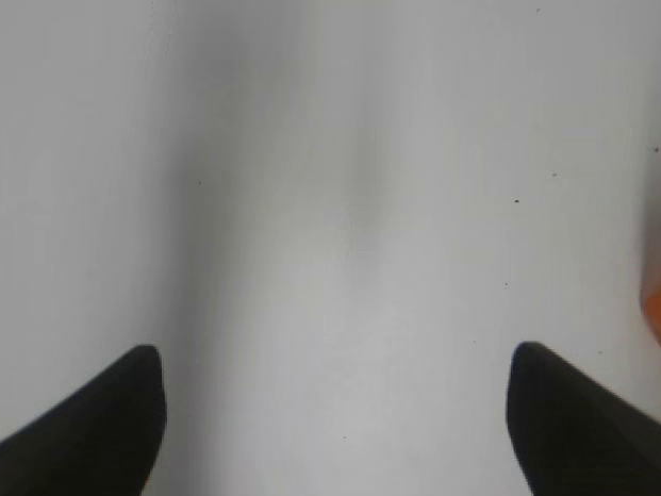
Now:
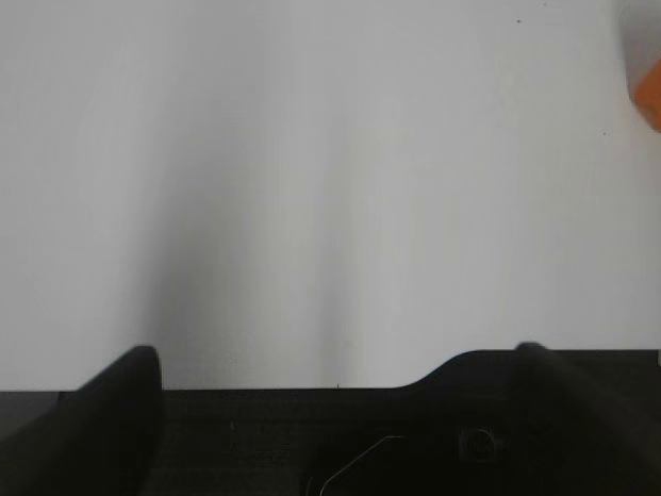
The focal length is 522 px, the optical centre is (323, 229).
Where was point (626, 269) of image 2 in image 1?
out of view
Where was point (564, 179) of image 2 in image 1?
hidden
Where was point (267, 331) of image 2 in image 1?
out of view
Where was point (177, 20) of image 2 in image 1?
[84, 215]
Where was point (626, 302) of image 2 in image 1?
out of view
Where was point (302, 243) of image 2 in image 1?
[238, 484]
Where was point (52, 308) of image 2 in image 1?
out of view
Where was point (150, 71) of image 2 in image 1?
[60, 283]
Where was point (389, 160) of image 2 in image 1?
[332, 389]
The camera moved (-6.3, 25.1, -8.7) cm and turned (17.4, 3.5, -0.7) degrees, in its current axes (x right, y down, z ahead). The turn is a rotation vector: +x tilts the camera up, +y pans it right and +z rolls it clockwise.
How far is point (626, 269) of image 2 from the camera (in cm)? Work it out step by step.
Match in image 1: out of view, so can't triangulate
Depth by eye: about 36.1 cm
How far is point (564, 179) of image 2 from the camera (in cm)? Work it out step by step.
Match in image 1: hidden, so can't triangulate
Depth by eye: about 37.8 cm
